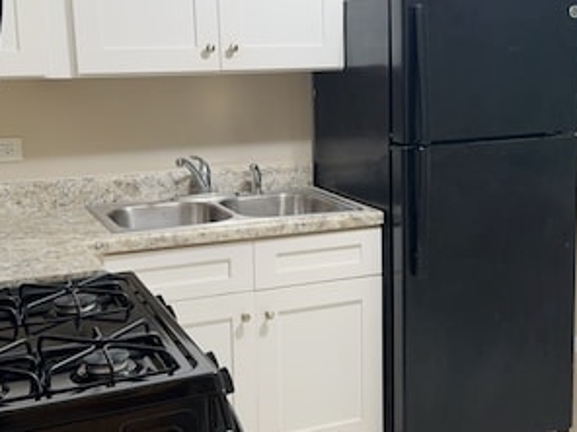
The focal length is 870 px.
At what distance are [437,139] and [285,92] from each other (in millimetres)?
791

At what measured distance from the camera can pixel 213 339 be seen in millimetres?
2747

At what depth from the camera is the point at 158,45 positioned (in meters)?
2.76

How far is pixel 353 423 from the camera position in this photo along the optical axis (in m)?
2.98

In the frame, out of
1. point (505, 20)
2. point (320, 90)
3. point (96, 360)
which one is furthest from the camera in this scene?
point (320, 90)

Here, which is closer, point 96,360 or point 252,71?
point 96,360

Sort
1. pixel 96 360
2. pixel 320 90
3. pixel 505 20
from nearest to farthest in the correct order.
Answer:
pixel 96 360, pixel 505 20, pixel 320 90

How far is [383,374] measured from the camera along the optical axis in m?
2.98

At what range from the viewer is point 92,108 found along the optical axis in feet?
10.1

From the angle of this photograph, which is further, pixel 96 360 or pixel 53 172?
pixel 53 172

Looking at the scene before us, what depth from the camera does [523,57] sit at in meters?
2.76

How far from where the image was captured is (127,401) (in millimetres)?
1350

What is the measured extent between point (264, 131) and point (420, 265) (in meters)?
0.87

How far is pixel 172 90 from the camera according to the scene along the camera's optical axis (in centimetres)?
316

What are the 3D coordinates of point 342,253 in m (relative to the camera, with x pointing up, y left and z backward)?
(-0.12, -0.18, -2.87)

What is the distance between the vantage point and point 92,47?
2.70m

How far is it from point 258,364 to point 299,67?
100 centimetres

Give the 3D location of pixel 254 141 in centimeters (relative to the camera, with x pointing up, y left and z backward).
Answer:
(29, 13, -329)

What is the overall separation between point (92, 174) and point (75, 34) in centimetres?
59

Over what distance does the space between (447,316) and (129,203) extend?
1182 millimetres

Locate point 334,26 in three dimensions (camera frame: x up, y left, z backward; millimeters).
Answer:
(652, -158, -2945)

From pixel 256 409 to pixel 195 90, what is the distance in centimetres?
117
